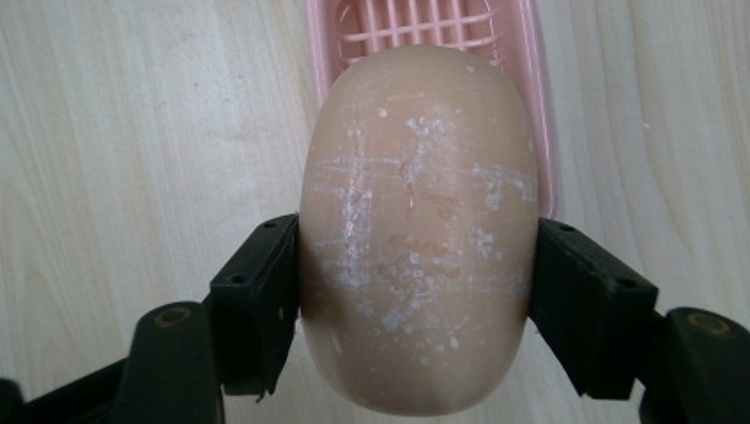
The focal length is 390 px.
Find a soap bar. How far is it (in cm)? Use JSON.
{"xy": [420, 209], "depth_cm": 7.3}
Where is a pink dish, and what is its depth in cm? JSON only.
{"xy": [489, 29], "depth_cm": 15.8}
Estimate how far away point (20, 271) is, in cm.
18.8
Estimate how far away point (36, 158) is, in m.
0.187
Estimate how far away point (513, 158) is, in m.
0.078
